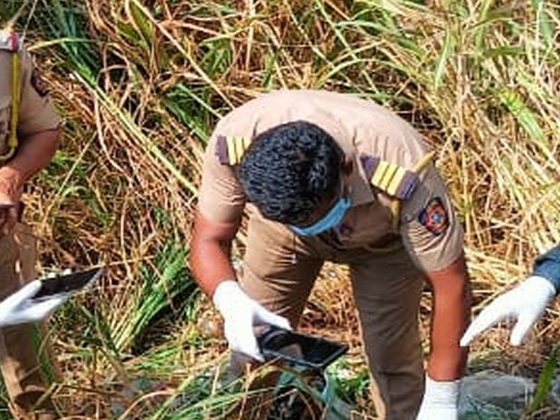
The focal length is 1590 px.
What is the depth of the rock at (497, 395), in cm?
453.9
